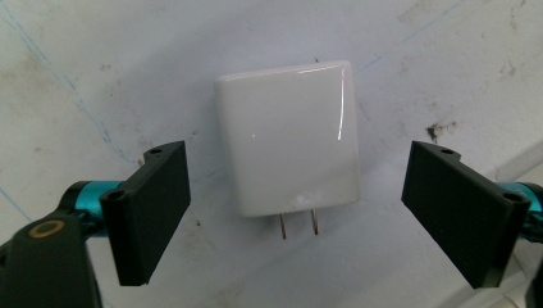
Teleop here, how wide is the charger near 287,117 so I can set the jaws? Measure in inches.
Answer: 1.6 inches.
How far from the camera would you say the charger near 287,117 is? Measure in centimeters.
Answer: 8.7 centimeters.
